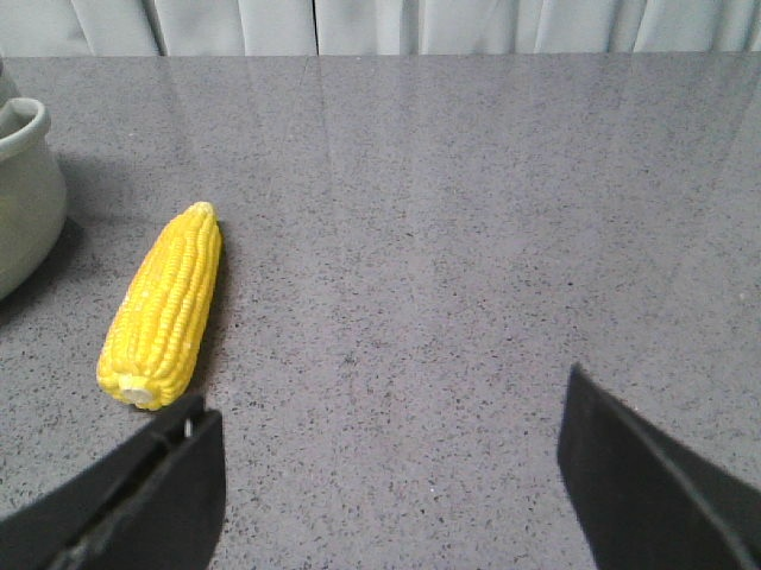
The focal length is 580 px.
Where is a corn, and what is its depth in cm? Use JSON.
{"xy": [149, 353], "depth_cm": 32.1}
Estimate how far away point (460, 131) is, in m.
0.582
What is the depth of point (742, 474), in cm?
30.7
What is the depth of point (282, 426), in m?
0.334
